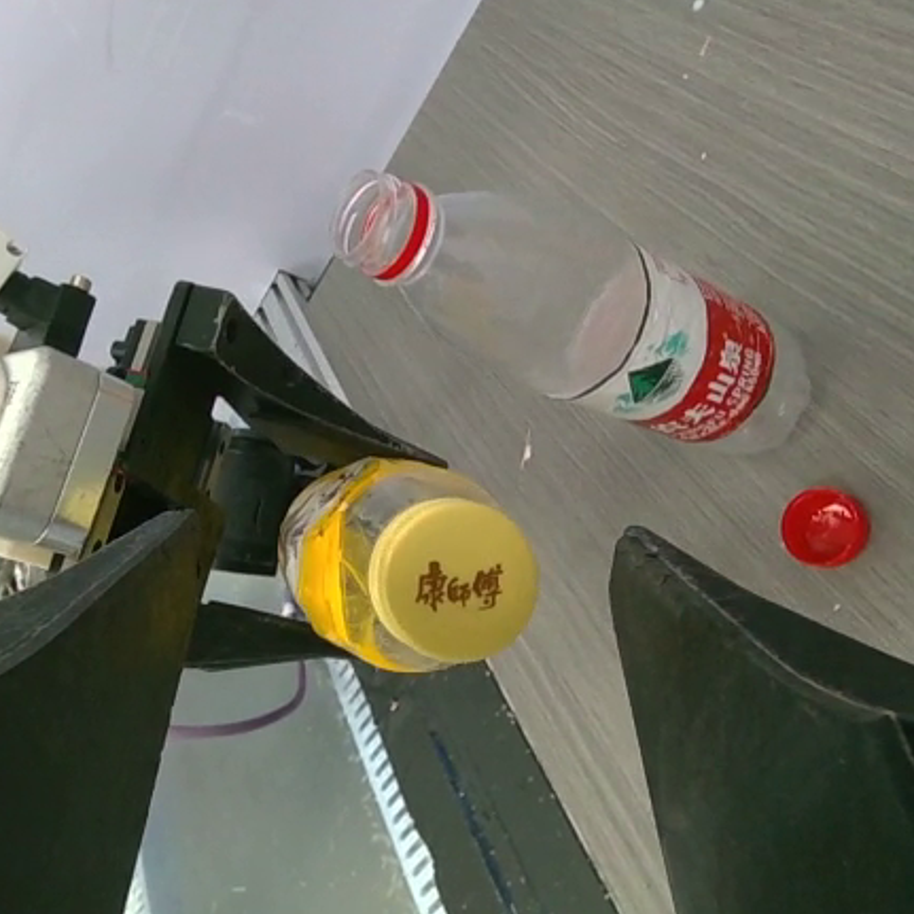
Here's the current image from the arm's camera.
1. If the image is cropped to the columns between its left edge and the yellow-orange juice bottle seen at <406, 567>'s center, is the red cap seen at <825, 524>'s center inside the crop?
no
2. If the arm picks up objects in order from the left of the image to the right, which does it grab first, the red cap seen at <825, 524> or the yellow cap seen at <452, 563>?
the yellow cap
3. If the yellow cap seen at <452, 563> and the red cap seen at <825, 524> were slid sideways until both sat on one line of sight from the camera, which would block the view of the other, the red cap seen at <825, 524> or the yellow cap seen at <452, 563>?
the yellow cap
